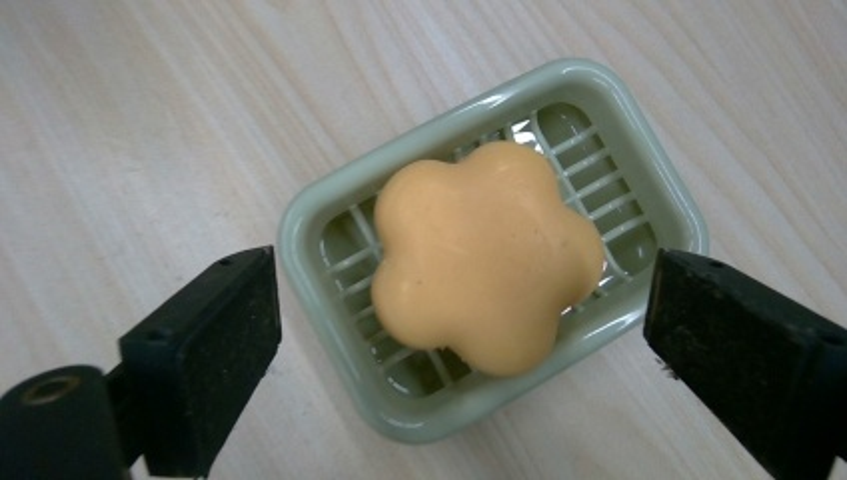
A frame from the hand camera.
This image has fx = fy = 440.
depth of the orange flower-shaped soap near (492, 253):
112mm
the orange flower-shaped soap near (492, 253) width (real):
59mm
